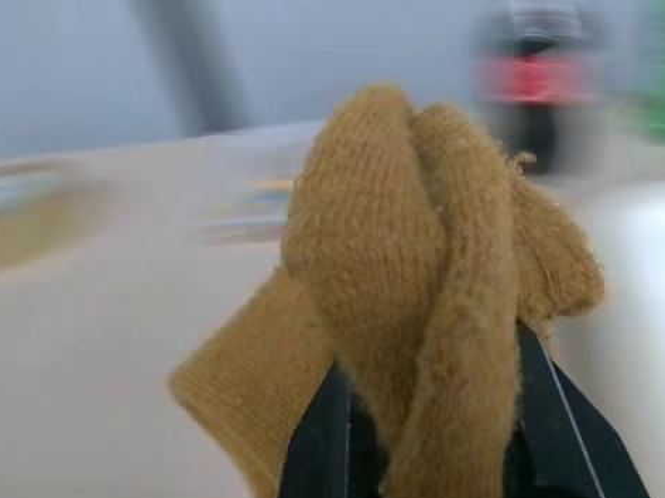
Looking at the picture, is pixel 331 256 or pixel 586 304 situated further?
pixel 586 304

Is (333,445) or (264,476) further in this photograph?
(264,476)

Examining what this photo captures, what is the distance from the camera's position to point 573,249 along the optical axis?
9.1 cm

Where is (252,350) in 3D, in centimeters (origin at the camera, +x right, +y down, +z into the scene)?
(-1.5, 1.9, 10.7)

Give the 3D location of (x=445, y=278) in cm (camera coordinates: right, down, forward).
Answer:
(1.3, 0.3, 6.4)

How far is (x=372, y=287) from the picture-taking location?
0.207ft

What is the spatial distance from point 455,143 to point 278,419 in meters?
0.057

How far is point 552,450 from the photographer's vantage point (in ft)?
0.179

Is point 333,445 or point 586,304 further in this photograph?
point 586,304

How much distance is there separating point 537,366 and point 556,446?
1.1cm

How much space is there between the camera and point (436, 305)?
63 mm

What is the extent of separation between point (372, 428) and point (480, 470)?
0.041 ft

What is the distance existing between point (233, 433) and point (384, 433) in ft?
0.156

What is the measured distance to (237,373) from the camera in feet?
0.345

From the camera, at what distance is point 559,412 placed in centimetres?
5.9

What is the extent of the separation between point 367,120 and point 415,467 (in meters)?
0.046

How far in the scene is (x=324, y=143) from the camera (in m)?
0.076

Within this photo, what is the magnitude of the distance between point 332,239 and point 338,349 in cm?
1.3

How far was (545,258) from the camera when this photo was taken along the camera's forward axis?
9.0cm

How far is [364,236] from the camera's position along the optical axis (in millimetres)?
64

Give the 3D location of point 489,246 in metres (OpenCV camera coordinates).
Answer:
(0.019, 0.000, 0.065)
